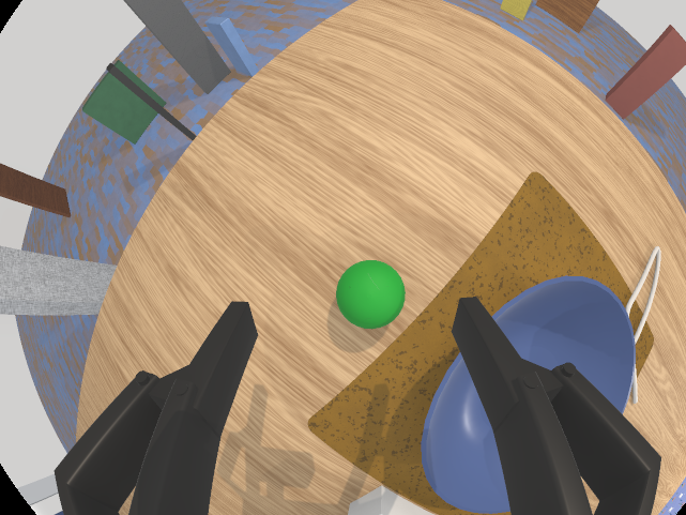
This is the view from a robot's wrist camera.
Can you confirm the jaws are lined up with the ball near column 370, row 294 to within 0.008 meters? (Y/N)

N.

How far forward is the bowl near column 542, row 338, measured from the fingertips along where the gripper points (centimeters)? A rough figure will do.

4

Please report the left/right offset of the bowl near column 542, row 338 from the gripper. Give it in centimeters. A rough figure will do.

right: 15

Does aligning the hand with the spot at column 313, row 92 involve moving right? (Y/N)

N.

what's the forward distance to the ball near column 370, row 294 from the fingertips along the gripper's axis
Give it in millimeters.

41

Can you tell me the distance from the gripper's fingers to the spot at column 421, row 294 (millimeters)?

95

